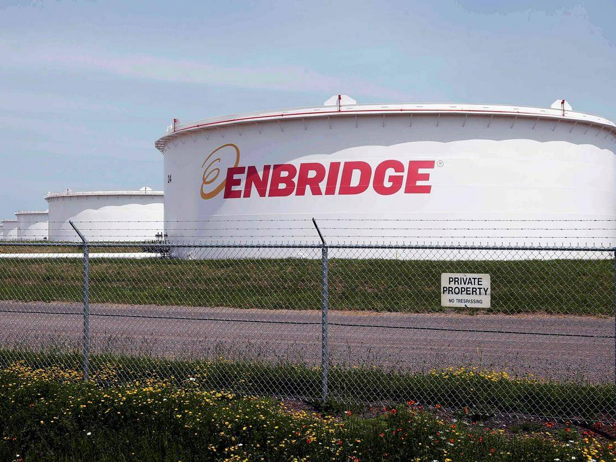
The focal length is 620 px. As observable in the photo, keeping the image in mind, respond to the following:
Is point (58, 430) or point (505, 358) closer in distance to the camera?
point (58, 430)

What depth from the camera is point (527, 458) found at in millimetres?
5379

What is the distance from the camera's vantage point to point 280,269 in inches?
774

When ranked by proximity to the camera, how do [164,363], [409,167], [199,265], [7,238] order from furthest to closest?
[7,238], [409,167], [199,265], [164,363]

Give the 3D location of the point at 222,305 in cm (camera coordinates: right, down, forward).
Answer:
(-218, 189, 1589)

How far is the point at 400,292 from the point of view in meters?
16.6

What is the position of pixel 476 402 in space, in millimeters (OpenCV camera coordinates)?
(1895, 1929, 6996)

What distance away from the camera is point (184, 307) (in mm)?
16065

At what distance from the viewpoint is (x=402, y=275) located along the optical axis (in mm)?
17949

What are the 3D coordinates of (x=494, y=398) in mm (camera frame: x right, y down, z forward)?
(2094, 1885, 7016)

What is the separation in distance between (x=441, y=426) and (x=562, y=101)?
20575mm

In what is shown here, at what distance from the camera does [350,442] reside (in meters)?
5.74

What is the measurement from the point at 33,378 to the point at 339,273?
11731mm

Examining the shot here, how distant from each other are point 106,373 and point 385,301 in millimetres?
9210

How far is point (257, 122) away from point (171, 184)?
20.8ft

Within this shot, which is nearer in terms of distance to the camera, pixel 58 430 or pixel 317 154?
pixel 58 430

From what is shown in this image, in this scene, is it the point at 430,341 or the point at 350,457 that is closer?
the point at 350,457

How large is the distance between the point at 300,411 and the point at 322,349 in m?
0.75

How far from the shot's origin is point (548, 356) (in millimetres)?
9969

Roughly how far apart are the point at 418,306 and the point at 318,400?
8.70 m

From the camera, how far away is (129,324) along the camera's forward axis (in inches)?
528

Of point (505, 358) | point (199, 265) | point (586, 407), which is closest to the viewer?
point (586, 407)

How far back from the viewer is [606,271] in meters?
18.9
